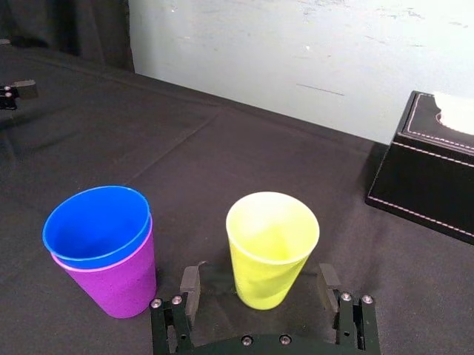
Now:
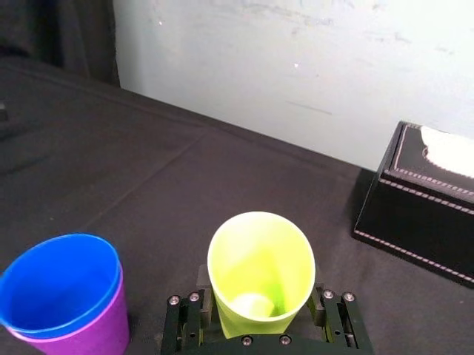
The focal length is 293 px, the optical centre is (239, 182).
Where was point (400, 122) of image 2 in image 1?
[413, 91]
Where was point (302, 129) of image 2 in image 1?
[314, 112]
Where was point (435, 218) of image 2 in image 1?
[447, 178]
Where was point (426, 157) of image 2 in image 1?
[440, 120]
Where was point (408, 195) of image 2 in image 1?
[421, 156]
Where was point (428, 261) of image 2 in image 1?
[442, 223]
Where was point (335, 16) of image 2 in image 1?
out of view
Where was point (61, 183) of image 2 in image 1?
[85, 157]
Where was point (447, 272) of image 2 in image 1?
[461, 233]
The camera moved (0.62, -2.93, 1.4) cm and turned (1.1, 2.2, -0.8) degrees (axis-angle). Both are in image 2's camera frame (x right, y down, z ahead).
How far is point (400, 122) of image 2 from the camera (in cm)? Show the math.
Same point in image 1: (413, 91)
Lens distortion: small
Corrected for the turn = (413, 91) rotated by (-1.1, -2.2, 0.8) degrees = (398, 101)
Shift in y = 101 - 122 = -21 px
Pixels from centre = 101 - 182 = -81 px
Depth = (focal length · move down - pixels from centre · move ahead) / shift = (293 · (-2.93) - (-81) · 1.4) / (-21) = (-858.49 - (-113.4)) / (-21) = -745.09 / (-21) = 35.5 cm
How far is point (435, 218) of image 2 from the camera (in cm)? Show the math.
Same point in image 1: (447, 178)
Lens distortion: small
Corrected for the turn = (447, 178) rotated by (-1.1, -2.2, 0.8) degrees = (431, 186)
Shift in y = 186 - 218 = -32 px
Pixels from centre = 186 - 182 = 4 px
Depth = (focal length · move down - pixels from centre · move ahead) / shift = (293 · (-2.93) - 4 · 1.4) / (-32) = (-858.49 - 5.6) / (-32) = -864.09 / (-32) = 27.0 cm
